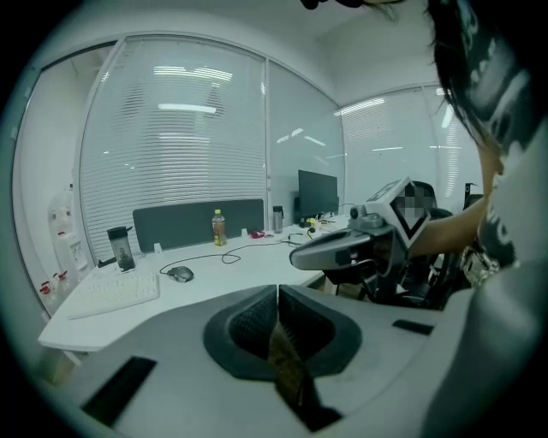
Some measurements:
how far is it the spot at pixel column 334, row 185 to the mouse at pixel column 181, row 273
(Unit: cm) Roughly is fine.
143
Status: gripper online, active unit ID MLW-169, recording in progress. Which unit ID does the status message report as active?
The active unit ID is MLW-169.
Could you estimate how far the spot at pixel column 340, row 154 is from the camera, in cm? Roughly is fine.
154
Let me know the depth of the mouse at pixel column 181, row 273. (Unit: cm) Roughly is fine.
38
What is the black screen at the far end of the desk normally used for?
Displaying a computer's output
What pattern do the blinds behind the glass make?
Thin horizontal stripes
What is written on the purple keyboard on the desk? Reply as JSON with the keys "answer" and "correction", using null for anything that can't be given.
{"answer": null, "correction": "The keyboard on the desk is white, not purple, and no writing on it can be read."}
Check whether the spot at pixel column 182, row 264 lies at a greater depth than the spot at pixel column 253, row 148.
No.
